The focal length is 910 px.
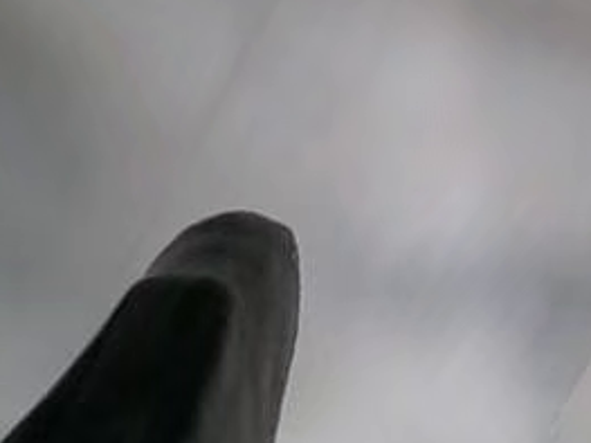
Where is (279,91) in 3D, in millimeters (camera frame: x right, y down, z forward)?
(-10, -89, 619)

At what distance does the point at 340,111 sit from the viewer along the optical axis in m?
0.615

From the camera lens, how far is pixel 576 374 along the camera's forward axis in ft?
1.974

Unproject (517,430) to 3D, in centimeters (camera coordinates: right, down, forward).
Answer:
(15.1, 14.1, 61.6)

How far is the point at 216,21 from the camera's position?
0.613 m

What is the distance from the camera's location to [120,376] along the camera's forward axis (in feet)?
0.226

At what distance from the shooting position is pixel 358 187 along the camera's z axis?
60.6 cm

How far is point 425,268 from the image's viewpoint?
60.3cm

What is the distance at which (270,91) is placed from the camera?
2.030 feet

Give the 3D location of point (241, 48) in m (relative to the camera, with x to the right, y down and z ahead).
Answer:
(-0.036, -0.117, 0.614)

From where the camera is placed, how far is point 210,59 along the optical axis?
0.614 m

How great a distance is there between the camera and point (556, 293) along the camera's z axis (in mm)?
601
